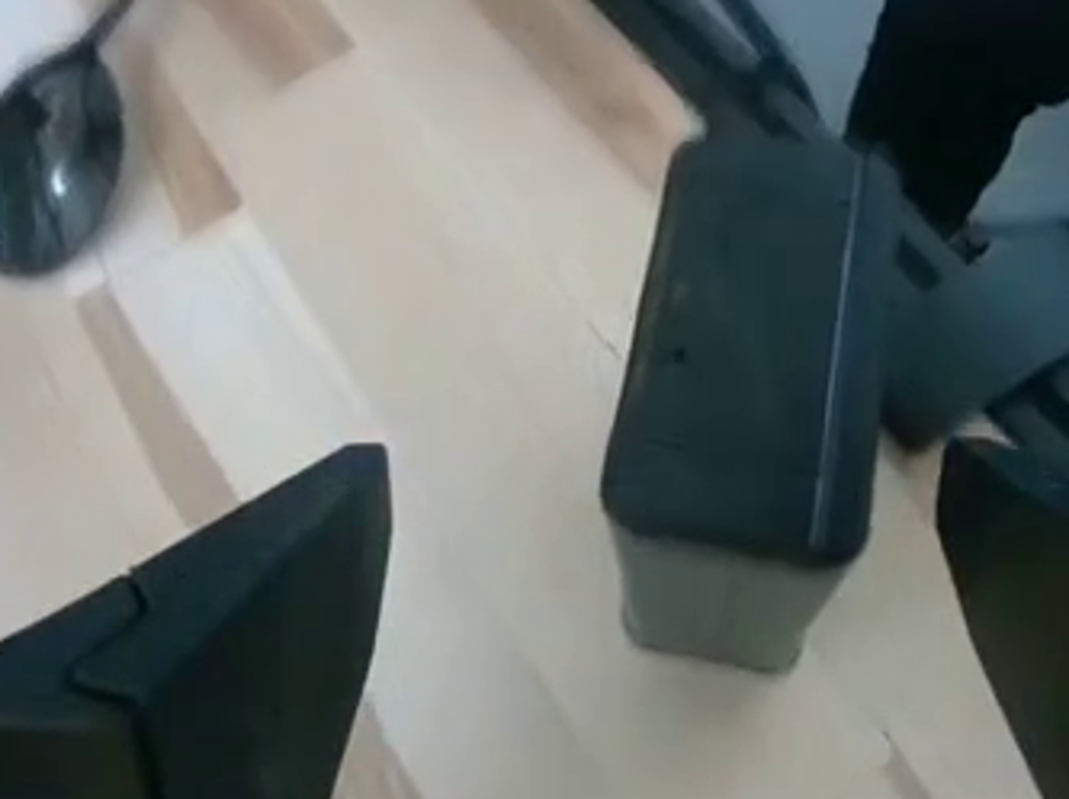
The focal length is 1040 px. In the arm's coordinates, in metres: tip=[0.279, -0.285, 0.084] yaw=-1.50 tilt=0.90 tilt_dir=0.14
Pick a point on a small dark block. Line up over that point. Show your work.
Small dark block: pixel (749, 396)
Going straight down, the gripper lands at: (685, 498)
Gap right in the picture ~ 0.008 m
Gap up in the picture ~ 0.011 m
Picture right, in the arm's axes = (cos(yaw), sin(yaw)) = (cos(-1.50), sin(-1.50)) = (0.071, -0.997)
Picture up, in the arm's axes = (-sin(yaw), cos(yaw)) = (0.997, 0.071)
Move = gap right * picture right + gap up * picture up = 0.008 * (0.071, -0.997) + 0.011 * (0.997, 0.071) = (0.012, -0.007) m
Target = tip + move = (0.279, -0.285) + (0.012, -0.007) = (0.291, -0.292) m
Distance to move = sqrt(0.012**2 + (-0.007)**2) = 0.014 m
Lined up before moving (within 0.02 m)? 0.014 < 0.02, so yes
